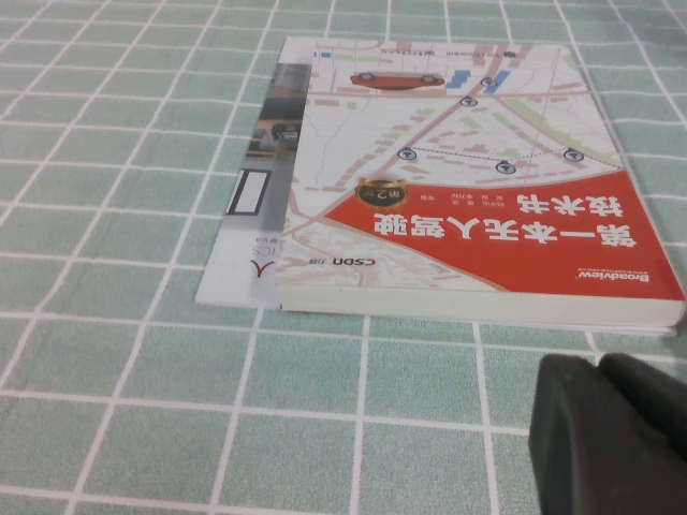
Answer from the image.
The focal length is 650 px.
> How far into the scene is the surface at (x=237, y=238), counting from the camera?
approx. 34.9 centimeters
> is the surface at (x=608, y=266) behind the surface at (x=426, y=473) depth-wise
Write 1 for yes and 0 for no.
1
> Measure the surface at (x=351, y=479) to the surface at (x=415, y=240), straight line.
approx. 12.1 centimeters
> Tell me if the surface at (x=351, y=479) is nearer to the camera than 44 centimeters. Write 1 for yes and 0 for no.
1
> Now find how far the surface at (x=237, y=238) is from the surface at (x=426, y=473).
approx. 16.4 centimeters
